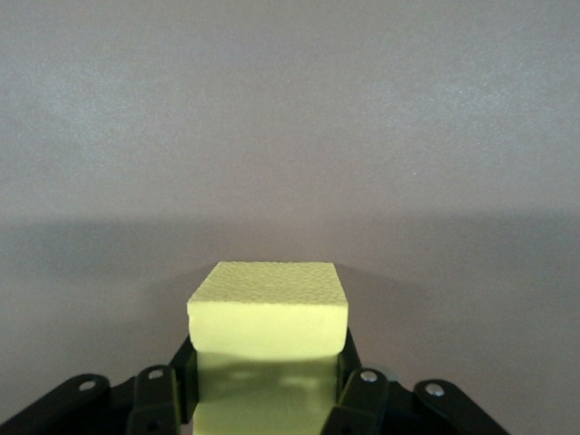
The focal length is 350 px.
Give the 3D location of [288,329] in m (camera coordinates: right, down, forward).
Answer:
(0.000, 0.041, 0.129)

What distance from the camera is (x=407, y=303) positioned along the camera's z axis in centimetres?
18.3

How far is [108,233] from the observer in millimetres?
184

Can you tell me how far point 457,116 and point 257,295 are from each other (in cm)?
12.8

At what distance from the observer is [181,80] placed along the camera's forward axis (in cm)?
17.2

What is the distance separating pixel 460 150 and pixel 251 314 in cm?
12.7

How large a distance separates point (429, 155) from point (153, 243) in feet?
0.483

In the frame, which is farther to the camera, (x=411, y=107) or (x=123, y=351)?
(x=123, y=351)

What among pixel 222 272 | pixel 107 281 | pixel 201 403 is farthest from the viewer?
pixel 107 281

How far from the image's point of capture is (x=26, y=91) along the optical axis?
176 mm

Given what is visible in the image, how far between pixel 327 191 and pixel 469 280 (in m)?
0.087

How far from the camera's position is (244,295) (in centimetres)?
13.6

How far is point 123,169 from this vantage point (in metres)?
0.179

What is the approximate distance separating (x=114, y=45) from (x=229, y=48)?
5.6 centimetres

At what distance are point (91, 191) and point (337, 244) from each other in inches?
5.09

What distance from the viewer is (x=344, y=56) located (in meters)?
0.168

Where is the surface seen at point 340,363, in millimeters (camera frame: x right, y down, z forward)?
(18, 53, 127)

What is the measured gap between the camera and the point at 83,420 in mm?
100

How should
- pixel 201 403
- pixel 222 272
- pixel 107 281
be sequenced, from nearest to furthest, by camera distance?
pixel 201 403 → pixel 222 272 → pixel 107 281

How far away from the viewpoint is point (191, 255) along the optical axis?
0.184 meters

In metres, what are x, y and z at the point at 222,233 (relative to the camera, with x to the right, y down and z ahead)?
(-0.035, 0.008, 0.182)

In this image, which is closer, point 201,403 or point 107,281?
point 201,403
